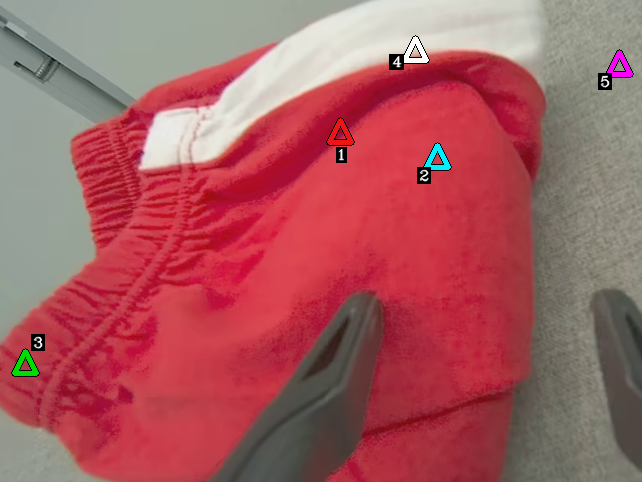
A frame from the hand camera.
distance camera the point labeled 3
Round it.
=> 6 inches
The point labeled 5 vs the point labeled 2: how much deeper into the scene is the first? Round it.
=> 1 inch
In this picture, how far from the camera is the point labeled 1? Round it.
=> 5 inches
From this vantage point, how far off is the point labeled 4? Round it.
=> 5 inches
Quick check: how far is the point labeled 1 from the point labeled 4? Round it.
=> 1 inch
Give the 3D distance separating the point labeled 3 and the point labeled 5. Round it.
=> 7 inches
